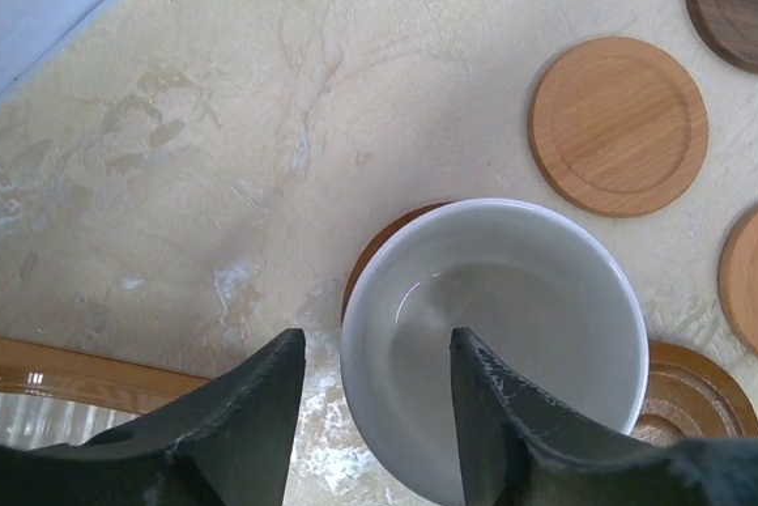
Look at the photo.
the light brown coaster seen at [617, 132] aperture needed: 3.5 inches
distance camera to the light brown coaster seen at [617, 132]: 9.8 inches
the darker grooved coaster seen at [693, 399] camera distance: 9.3 inches
